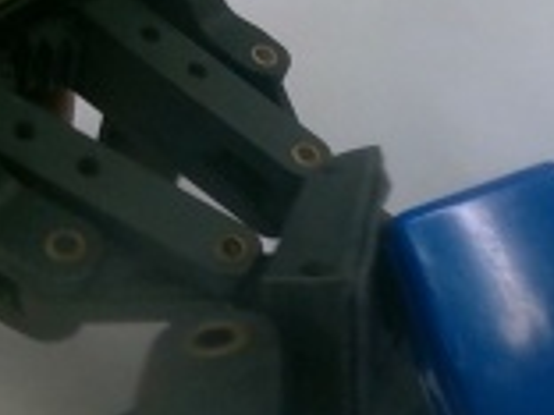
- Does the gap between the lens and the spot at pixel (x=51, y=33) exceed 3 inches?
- Yes
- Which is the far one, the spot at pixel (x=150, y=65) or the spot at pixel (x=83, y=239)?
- The spot at pixel (x=150, y=65)
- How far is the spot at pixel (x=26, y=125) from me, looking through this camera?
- 4.8 inches
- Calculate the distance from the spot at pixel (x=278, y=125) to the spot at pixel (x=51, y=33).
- 1.6 inches
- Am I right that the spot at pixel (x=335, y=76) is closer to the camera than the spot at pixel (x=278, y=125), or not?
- No
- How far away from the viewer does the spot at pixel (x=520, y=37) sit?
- 9.9 inches
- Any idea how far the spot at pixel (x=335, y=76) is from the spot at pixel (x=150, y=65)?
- 5.0 inches
